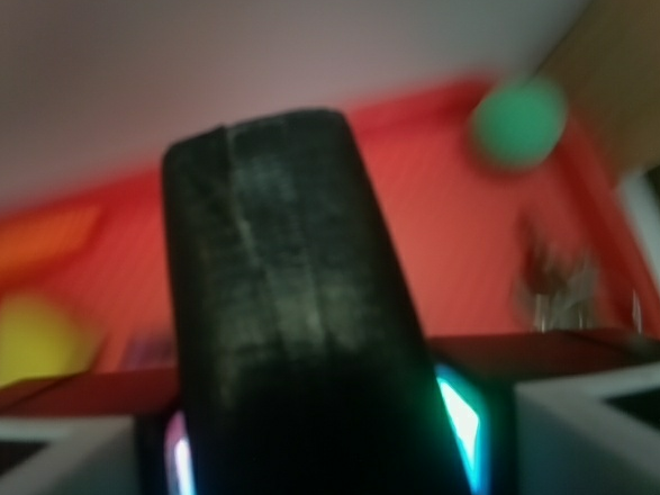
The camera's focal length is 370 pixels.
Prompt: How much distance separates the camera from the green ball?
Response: ~16.7 cm

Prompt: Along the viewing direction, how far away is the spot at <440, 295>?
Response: ~18.6 cm

